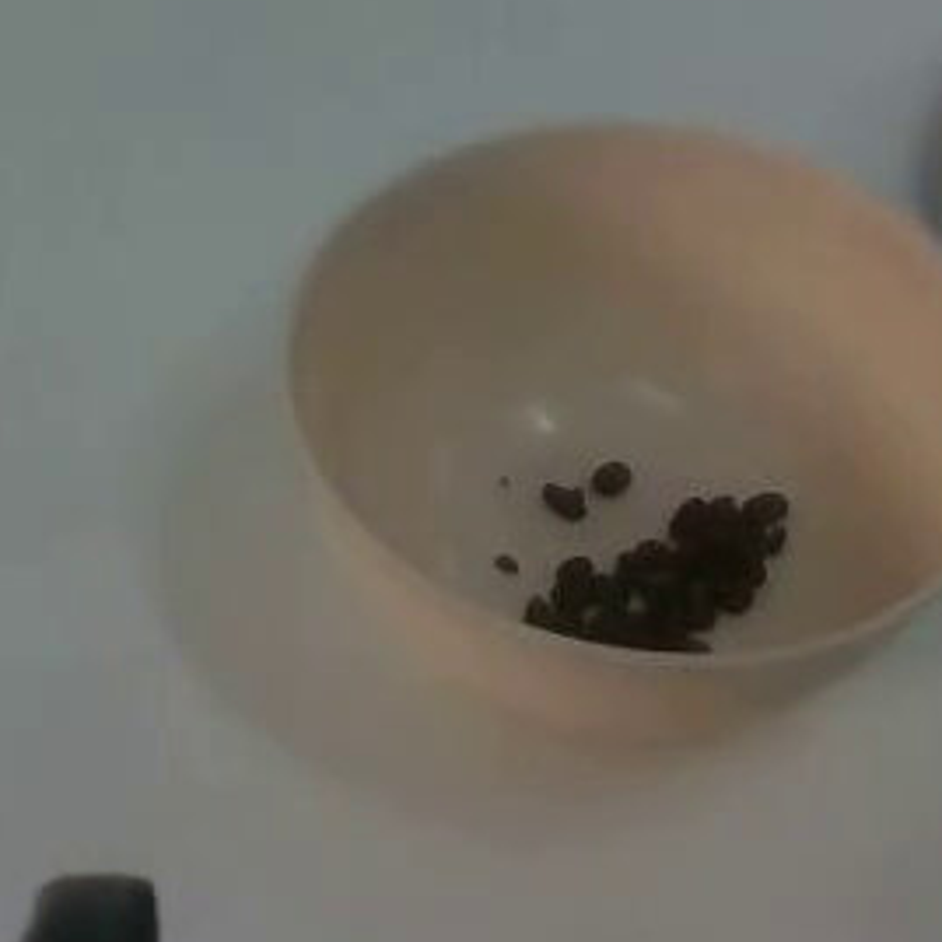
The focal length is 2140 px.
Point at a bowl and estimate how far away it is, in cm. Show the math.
Location: (688, 306)
Edges: (354, 581), (931, 242)
Size in the image = sqrt((931 - 354)^2 + (581 - 242)^2) = 669 px
True size: about 14.2 cm
Depth = focal length * true size / size in the image = 2140 * 14.2 / 669 = 45.4 cm
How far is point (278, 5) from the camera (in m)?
0.615
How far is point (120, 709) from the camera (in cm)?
46.1
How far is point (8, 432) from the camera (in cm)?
51.2
